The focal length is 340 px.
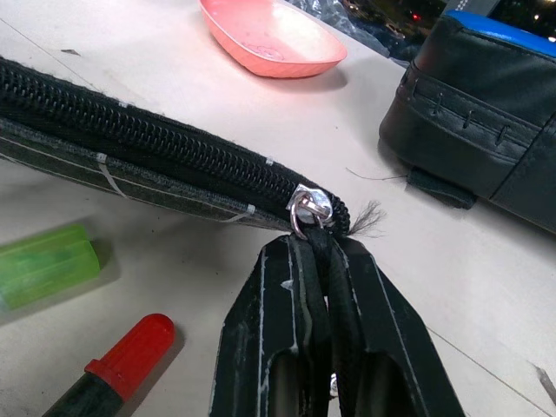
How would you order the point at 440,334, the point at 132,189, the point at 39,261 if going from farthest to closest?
1. the point at 440,334
2. the point at 39,261
3. the point at 132,189

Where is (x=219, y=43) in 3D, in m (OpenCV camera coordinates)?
(-0.059, -0.180, 0.373)

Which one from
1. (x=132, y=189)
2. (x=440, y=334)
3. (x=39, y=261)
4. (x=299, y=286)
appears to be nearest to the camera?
(x=299, y=286)

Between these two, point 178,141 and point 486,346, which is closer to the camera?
point 178,141

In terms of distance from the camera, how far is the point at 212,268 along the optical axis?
0.18 m

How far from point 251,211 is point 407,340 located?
0.05m

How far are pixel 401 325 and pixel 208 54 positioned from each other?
0.35 metres

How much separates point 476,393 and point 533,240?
17.6 cm

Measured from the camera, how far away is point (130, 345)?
0.13m

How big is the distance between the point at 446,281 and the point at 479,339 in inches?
1.55

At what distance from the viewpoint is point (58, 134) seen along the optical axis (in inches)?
2.98

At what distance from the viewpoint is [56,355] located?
5.31 inches

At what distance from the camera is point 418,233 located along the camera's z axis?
0.26 m

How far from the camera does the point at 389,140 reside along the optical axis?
0.913 feet

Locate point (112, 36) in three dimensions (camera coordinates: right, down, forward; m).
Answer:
(-0.150, -0.160, 0.317)

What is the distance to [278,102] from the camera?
1.050 feet

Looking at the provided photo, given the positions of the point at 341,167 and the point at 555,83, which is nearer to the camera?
the point at 555,83

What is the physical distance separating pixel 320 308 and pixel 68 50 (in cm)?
31.5

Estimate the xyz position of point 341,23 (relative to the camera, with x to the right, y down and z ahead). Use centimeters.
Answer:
(15.9, -43.0, 78.8)

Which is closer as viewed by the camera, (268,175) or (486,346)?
(268,175)

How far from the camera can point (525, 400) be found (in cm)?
18.5

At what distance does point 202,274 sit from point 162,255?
0.02 metres

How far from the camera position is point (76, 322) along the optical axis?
145mm
